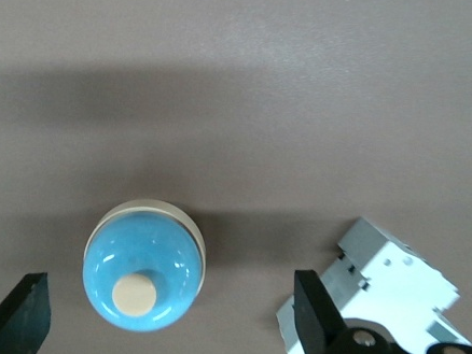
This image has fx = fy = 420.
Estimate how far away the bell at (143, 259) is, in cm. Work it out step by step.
Actual size: about 6.3 cm
Endpoints: (143, 199), (143, 331)
Apparent size = 331 - 199 = 132 px
Depth = focal length * actual size / apparent size = 420 * 6.3 / 132 = 20.0 cm
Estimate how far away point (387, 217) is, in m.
0.221
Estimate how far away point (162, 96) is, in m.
0.216
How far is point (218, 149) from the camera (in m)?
0.219
